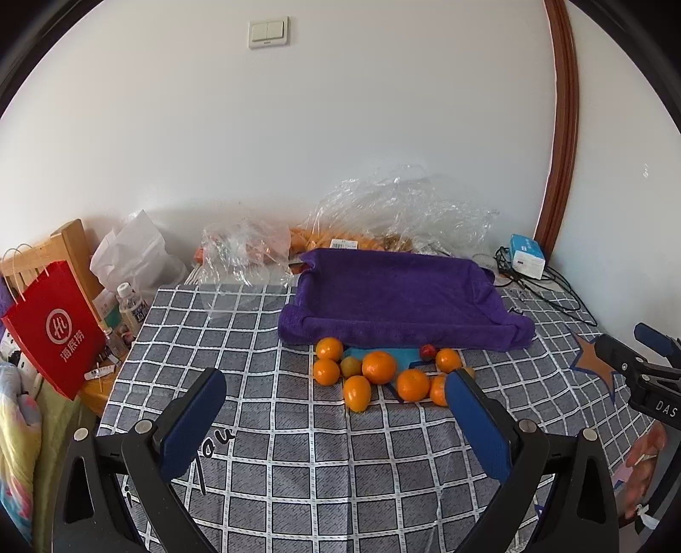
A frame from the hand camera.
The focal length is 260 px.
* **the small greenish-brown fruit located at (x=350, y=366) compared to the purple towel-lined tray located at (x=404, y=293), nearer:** the small greenish-brown fruit
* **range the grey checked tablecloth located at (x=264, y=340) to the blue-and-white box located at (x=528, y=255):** 60.4 cm
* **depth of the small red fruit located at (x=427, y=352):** 32.4 cm
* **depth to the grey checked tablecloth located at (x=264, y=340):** 35.3 cm
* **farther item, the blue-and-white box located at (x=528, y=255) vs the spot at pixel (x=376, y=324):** the blue-and-white box located at (x=528, y=255)
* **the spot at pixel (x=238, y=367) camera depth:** 31.1 cm
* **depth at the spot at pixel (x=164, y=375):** 28.3 cm
